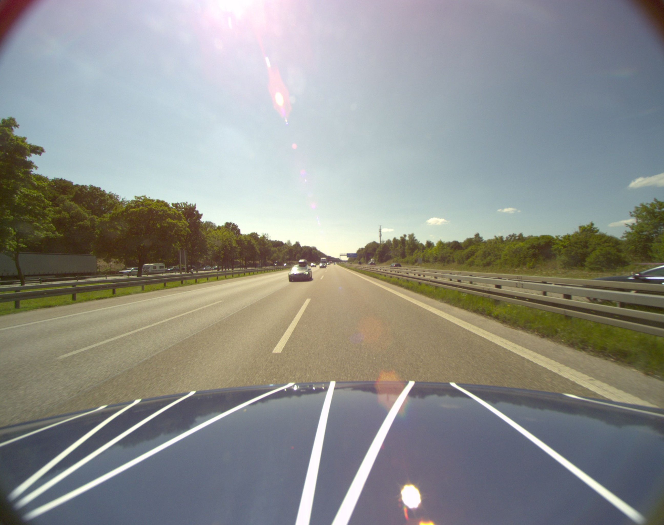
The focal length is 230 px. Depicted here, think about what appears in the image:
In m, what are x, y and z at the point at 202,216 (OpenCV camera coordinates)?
(-22.51, -8.34, 40.14)

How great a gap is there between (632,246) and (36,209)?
2205 inches

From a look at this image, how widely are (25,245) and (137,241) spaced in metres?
7.97

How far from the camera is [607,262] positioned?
27468mm

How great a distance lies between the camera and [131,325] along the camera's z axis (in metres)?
6.82

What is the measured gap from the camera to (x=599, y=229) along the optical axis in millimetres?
31850

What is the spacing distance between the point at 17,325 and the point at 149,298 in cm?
529

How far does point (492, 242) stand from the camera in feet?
159

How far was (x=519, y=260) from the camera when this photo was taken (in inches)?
1584

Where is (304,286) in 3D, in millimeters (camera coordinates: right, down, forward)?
(-2036, 1488, 16334)

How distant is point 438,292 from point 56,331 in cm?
1249

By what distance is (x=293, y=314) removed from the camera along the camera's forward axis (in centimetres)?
762

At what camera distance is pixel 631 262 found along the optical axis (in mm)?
25760

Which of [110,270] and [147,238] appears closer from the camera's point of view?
[147,238]

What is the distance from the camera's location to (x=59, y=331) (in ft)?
20.7

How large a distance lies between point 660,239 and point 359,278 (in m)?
28.8

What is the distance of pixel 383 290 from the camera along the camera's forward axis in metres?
12.7

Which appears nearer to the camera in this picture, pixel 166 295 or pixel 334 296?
pixel 334 296

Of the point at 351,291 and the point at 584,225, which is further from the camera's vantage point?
the point at 584,225

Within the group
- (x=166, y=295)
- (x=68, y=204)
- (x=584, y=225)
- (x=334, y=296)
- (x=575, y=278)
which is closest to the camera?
(x=334, y=296)

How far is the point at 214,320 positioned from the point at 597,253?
134 feet

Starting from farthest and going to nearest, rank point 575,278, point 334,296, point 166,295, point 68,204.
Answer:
point 68,204 → point 575,278 → point 166,295 → point 334,296

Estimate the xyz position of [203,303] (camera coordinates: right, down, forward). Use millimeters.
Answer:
(-5795, 1695, 10386)
